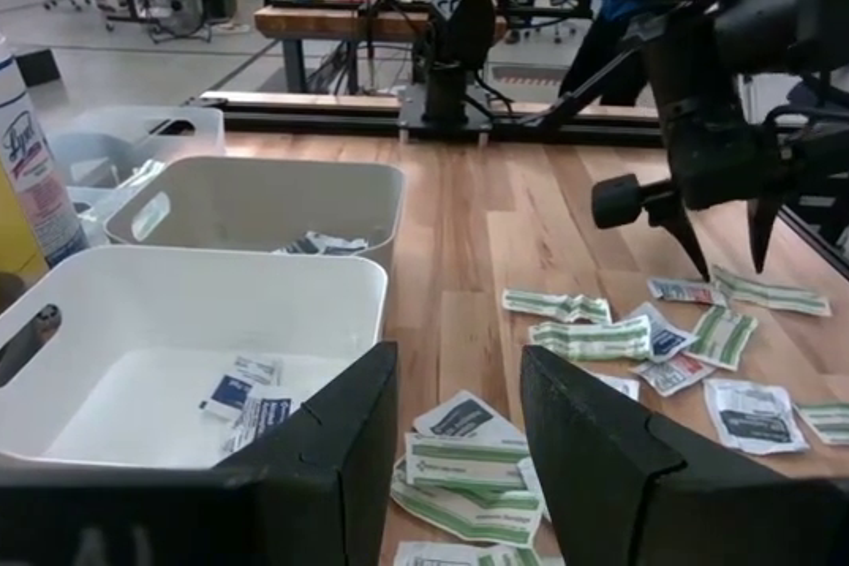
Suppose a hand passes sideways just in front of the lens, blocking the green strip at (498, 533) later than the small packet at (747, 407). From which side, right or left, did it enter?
right
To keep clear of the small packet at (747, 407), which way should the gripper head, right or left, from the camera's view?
left
